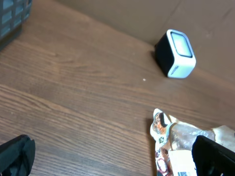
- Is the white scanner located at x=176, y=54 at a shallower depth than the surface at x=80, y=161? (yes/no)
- no
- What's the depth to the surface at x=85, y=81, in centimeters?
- It's about 31.3 cm away.
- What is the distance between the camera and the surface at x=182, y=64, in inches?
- Depth: 17.5 in.
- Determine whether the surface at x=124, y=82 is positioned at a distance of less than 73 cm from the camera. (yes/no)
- yes
